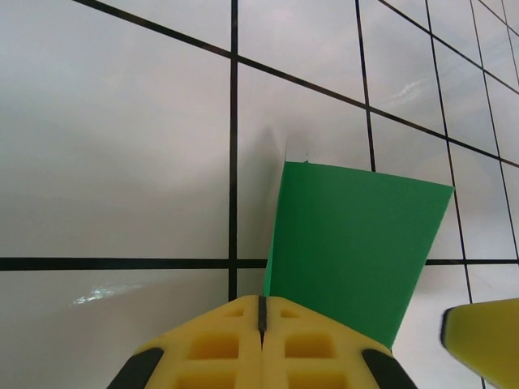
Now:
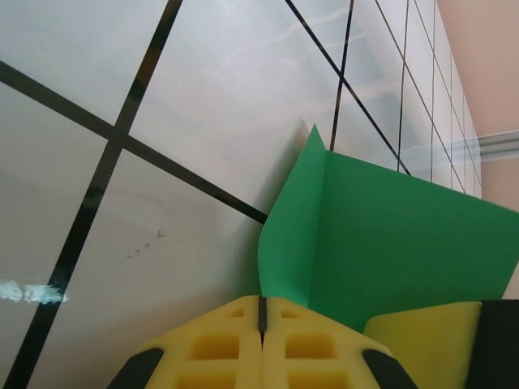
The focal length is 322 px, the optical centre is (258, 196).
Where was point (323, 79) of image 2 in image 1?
[199, 73]
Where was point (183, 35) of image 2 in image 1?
out of view
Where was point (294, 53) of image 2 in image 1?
[142, 66]
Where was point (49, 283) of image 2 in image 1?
out of view
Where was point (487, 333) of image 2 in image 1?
out of view
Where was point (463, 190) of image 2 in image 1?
[517, 93]
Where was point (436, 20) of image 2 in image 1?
out of view
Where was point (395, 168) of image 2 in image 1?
[363, 121]
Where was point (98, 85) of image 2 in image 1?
out of view
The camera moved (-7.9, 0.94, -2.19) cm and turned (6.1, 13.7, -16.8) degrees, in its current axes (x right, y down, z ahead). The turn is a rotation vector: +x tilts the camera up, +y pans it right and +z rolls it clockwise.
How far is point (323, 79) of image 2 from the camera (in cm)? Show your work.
Match in image 1: (199, 73)
Lens distortion: small
With the camera's turn undone = (199, 73) rotated by (-6.1, -13.7, 16.8) degrees = (155, 81)
Shift in x = 155 - 323 = -168 px
Pixels from centre = 155 - 258 = -103 px
Depth = (focal length · move right - pixels from centre · move ahead) / shift = (322 · (-7.9) - (-103) · (-2.19)) / (-168) = (-2543.8 - 225.57) / (-168) = -2769.37 / (-168) = 16.5 cm
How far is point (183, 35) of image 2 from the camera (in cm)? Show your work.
Match in image 1: out of view, so can't triangulate
Depth by eye ≈ 9.8 cm
